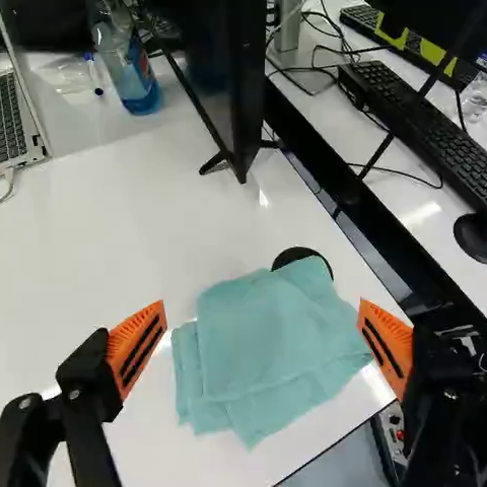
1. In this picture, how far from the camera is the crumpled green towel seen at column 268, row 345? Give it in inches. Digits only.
11.0
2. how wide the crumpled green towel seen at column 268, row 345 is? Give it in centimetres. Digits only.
23.4
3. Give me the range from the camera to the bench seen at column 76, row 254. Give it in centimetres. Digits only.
35.5
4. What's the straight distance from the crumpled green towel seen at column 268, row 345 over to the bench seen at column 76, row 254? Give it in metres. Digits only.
0.307
